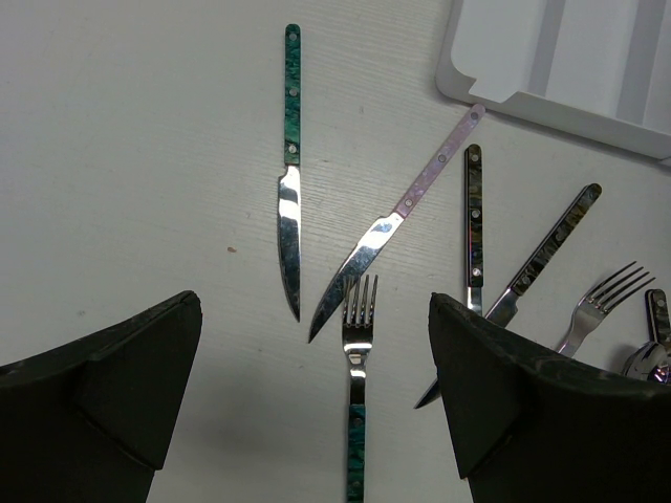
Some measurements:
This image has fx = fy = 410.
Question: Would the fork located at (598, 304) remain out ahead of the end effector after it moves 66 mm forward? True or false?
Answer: true

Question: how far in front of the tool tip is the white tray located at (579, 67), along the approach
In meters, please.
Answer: 0.263

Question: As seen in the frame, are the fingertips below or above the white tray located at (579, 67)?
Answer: below

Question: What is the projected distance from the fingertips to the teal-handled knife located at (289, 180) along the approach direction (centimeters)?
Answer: 16.7

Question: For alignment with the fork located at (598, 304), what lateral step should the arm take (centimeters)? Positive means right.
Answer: 22.7

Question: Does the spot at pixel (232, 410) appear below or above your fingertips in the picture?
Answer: below

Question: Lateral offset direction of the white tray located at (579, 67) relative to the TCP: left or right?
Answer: right

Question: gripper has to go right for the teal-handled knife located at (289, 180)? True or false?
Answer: false

